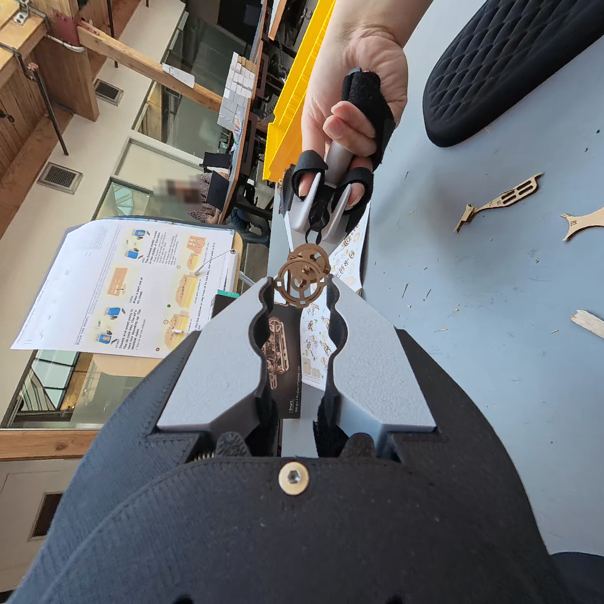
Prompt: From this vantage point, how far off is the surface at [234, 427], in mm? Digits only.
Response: 68

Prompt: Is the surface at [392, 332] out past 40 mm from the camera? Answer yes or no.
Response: Yes.

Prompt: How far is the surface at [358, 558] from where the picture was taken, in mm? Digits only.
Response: 41

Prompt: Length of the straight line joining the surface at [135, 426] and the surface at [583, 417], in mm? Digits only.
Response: 229

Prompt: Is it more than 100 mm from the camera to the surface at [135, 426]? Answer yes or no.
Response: No.

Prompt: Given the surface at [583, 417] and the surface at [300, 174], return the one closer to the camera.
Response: surface at [583, 417]

